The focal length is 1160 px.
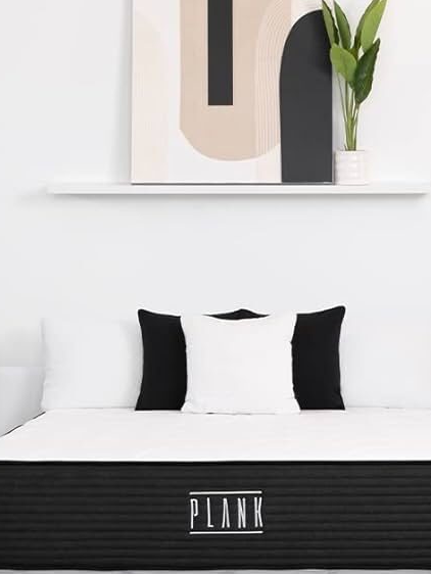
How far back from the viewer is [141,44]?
4657 millimetres

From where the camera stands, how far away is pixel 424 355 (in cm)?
440

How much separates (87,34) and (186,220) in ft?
2.77

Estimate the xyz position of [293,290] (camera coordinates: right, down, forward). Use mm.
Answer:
(315, 14, 4688)

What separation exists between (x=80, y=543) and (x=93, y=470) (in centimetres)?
19

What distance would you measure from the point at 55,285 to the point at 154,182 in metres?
0.58

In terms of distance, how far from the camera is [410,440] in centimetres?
321

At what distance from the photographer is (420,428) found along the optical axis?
348cm

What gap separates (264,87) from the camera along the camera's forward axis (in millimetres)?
4622

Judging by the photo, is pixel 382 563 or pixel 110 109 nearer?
pixel 382 563

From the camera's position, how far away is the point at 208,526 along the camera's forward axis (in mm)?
2994

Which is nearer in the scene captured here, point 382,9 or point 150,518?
point 150,518

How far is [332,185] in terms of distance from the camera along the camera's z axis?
15.0 ft

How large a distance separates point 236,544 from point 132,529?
27 cm

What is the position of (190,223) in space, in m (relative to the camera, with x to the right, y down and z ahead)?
(-0.10, -0.26, 4.70)

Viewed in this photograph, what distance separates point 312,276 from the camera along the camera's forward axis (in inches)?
185

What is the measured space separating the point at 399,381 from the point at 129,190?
1296mm

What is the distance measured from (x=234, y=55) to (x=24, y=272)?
1211mm

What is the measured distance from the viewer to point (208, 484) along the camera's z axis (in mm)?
3023

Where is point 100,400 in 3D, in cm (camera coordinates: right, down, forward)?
(-43, 42, 430)

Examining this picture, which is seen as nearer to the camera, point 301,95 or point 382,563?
point 382,563
